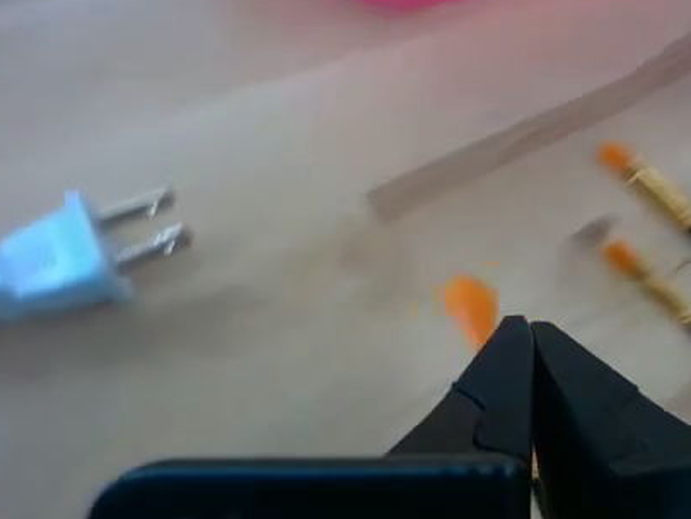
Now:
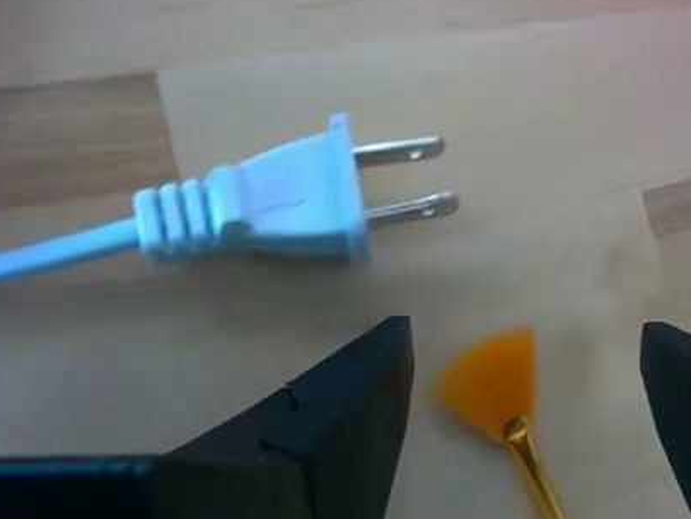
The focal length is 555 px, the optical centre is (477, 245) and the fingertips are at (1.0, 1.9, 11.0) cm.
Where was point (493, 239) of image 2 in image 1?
[245, 259]
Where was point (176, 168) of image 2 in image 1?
out of view
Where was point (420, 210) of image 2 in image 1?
[161, 249]
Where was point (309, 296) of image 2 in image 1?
[90, 336]
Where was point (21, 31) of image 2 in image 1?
out of view
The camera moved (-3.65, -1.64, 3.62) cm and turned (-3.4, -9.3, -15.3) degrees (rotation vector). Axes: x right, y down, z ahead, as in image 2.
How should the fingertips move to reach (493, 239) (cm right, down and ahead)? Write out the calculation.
Same point in image 1: (245, 259)
Lens distortion: small
Without the rotation = (245, 259) rotated by (3.4, 9.3, 15.3) degrees = (352, 179)
Shift in x = 352 - 493 = -141 px
Pixels from centre = 352 - 477 = -125 px
Depth = (focal length * move right - pixels from centre * move ahead) / shift = (555 * (-3.65) - (-125) * 3.62) / (-141) = (-2025.75 - (-452.5)) / (-141) = -1573.25 / (-141) = 11.2 cm
Right of the camera = (x - centre x) * depth / focal length = (493 - 477) * 11.2 / 555 = 0.3 cm
Down from the camera = (y - centre y) * depth / focal length = (239 - 245) * 11.2 / 555 = -0.1 cm
From the fingertips = (right, down, depth) - fingertips = (0.3, -0.1, 11.2) - (1.0, 1.9, 11.0) = (-0.7, -2.0, 0.2) cm
Between the fingers? no
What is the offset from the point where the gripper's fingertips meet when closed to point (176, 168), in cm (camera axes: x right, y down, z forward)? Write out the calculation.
Same point in image 1: out of view, so can't triangulate
Depth ~ 9.6 cm
Right of the camera = (x - centre x) * depth / focal length = (176 - 477) * 9.6 / 555 = -5.2 cm
Down from the camera = (y - centre y) * depth / focal length = (168 - 245) * 9.6 / 555 = -1.3 cm
From the fingertips = (right, down, depth) - fingertips = (-5.2, -1.3, 9.6) - (1.0, 1.9, 11.0) = (-6.2, -3.2, -1.4) cm
Between the fingers? no
